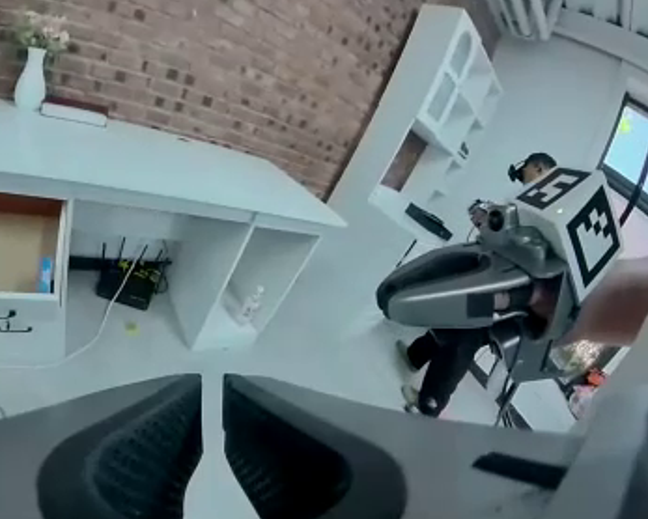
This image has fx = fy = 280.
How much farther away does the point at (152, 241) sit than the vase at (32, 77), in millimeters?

783 millimetres

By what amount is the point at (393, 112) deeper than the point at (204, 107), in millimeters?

590 millimetres

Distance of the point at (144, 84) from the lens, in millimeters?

865 millimetres

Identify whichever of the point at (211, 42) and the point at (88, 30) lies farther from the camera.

the point at (211, 42)

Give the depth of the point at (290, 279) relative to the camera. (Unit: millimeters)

1280 millimetres

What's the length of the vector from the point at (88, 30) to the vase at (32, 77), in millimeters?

289 millimetres

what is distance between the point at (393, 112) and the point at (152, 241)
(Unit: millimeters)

1621 millimetres

